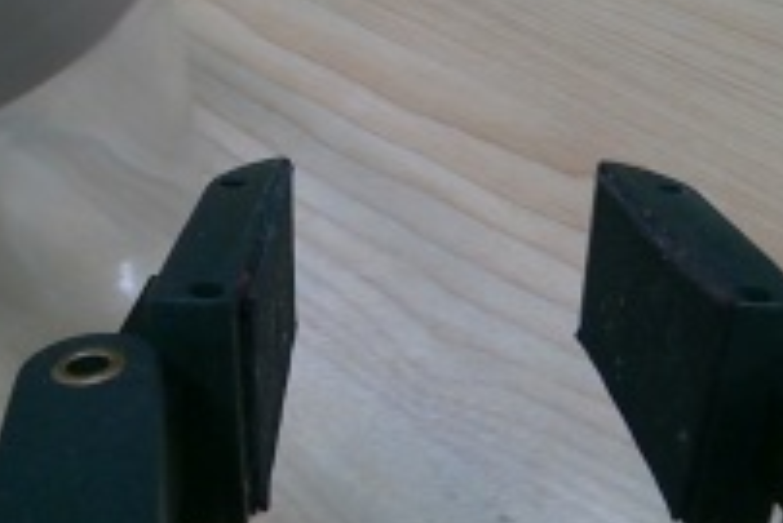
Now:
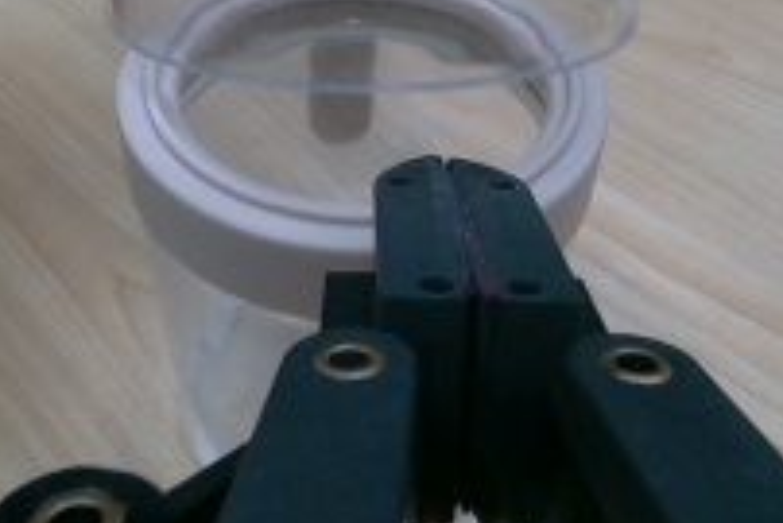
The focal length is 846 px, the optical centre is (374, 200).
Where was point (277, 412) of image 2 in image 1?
on the gripper
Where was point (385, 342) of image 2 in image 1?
on the gripper
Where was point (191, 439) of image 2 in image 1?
out of view
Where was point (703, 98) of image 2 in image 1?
out of view
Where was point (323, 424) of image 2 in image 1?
on the gripper
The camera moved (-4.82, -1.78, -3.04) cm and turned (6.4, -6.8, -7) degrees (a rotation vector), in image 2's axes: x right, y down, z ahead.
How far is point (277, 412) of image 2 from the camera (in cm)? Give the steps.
Same point in image 1: it moves with the camera, so can't triangulate
Estimated depth ≈ 6.5 cm
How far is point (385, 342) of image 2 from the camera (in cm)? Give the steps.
Same point in image 1: it moves with the camera, so can't triangulate
Estimated depth ≈ 7.4 cm
